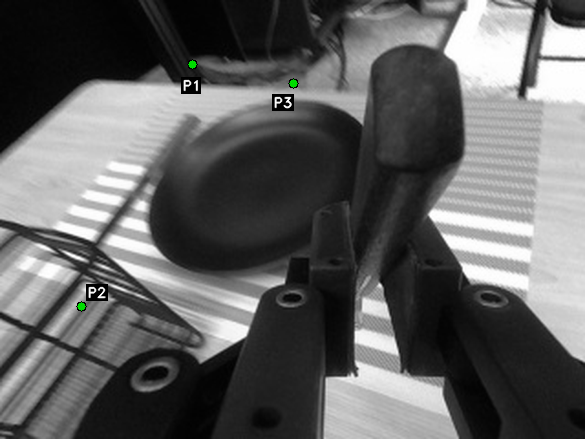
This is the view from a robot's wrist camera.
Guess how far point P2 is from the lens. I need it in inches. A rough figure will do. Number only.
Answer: 14
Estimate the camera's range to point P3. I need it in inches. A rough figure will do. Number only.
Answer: 59
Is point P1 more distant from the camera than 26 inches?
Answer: yep
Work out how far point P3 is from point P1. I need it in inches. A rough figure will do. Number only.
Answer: 15
